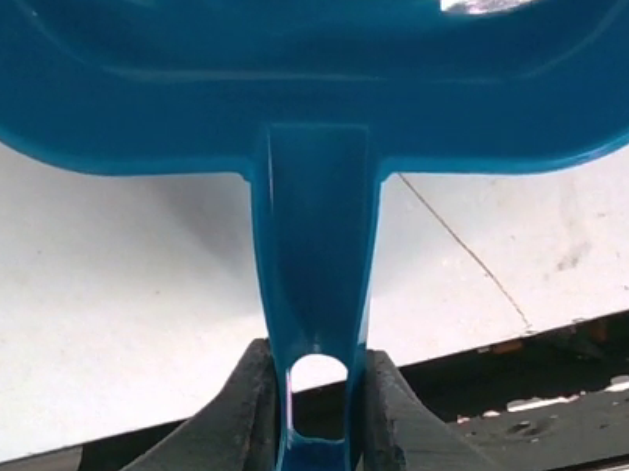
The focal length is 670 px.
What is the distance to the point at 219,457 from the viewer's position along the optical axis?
83mm

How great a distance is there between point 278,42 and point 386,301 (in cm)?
7.0

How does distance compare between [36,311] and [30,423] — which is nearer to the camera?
[36,311]

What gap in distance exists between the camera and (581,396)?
0.608ft

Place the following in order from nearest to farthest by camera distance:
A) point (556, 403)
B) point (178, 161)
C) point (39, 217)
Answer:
1. point (178, 161)
2. point (39, 217)
3. point (556, 403)

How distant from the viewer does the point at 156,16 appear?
0.386 feet

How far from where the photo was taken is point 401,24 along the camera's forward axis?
0.118 metres

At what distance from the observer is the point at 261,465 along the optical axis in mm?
100

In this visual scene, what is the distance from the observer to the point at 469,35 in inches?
4.65

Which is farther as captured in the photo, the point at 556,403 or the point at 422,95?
the point at 556,403

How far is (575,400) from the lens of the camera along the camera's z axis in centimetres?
18.6

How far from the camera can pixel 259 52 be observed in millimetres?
121

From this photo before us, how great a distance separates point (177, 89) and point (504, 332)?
0.337 feet

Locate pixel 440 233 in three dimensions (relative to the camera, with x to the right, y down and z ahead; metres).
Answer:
(0.028, 0.000, 0.149)

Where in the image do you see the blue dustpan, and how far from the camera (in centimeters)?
[325, 92], 11.9 centimeters

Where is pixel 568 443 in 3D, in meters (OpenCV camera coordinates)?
(0.079, 0.064, 0.200)

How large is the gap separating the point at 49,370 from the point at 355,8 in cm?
12.3

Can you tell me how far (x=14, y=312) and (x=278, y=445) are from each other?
77 millimetres
